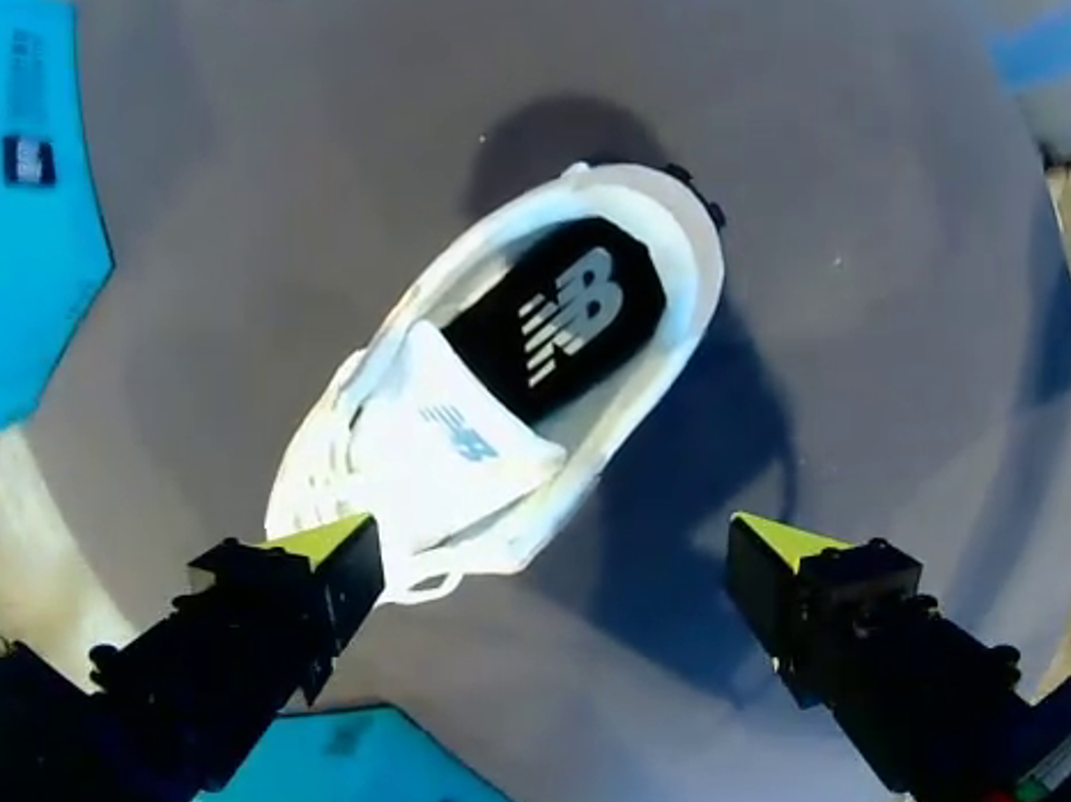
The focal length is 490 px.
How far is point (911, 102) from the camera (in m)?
0.213
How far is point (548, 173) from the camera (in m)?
0.233
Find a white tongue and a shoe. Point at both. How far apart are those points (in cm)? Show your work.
White tongue: at (430, 430), depth ≈ 15.8 cm
Shoe: at (504, 384), depth ≈ 20.2 cm
Offset in the image plane ≈ 2.4 cm
Depth offset = 20.2 - 15.8 = 4.4 cm
Straight-line distance = √(offset in the image plane² + depth offset²) = √(2.4² + 4.4²) = 5.0 cm
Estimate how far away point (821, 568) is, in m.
0.069
